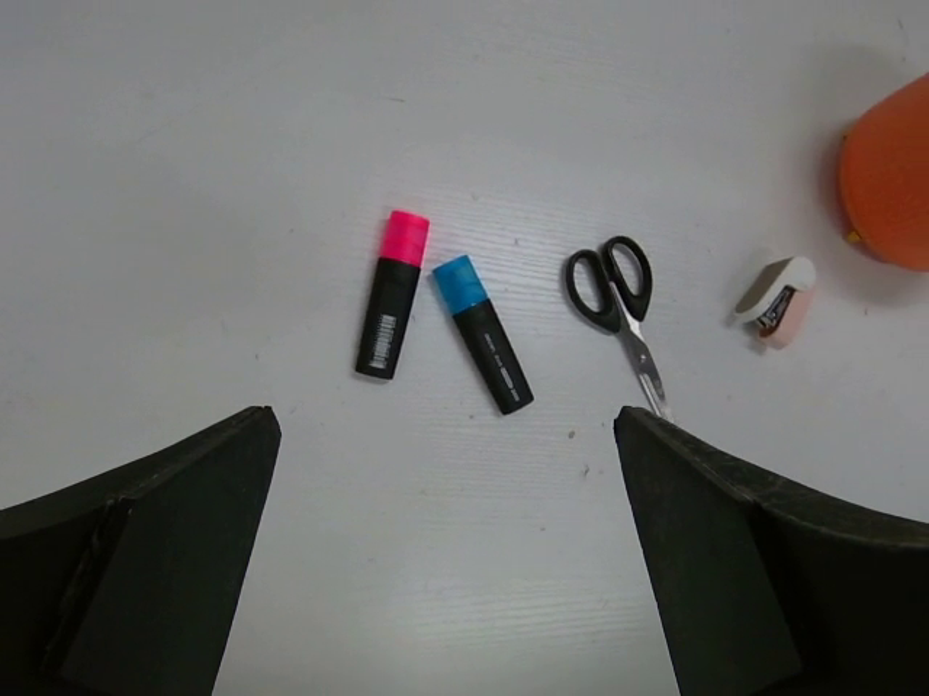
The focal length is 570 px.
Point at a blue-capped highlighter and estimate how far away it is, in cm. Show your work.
Pixel: (475, 318)
Edges: (449, 263), (519, 408)
Size in pixels = √((519 - 449)² + (408 - 263)²) = 161 px
Actual size ≈ 10.2 cm
Depth = focal length × actual size / size in pixels = 570 × 10.2 / 161 = 36.1 cm
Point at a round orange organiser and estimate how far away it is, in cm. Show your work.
Pixel: (886, 151)
Edges: (884, 102), (884, 258)
Size in pixels = 258 - 102 = 156 px
Actual size ≈ 11.6 cm
Depth = focal length × actual size / size in pixels = 570 × 11.6 / 156 = 42.4 cm
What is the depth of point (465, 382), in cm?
36.8
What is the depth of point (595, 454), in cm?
38.5
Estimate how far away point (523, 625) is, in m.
0.362
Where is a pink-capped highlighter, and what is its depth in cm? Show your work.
Pixel: (408, 231)
Edges: (372, 376), (411, 214)
Size in pixels = √((411 - 372)² + (376 - 214)²) = 167 px
Actual size ≈ 10.3 cm
Depth = focal length × actual size / size in pixels = 570 × 10.3 / 167 = 35.2 cm
